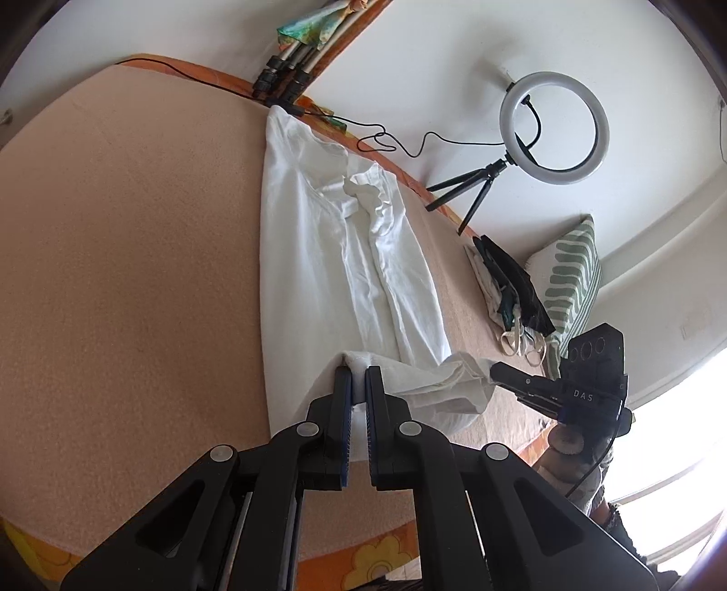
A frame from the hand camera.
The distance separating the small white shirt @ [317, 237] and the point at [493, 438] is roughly 33 centimetres.
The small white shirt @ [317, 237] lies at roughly 26 centimetres from the camera.
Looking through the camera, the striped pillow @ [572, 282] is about 77 centimetres away.
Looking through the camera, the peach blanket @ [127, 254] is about 13 centimetres away.
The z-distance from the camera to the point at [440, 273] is 42 centimetres.
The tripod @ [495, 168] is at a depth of 49 centimetres.
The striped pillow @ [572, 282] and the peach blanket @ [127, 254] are 111 centimetres apart.
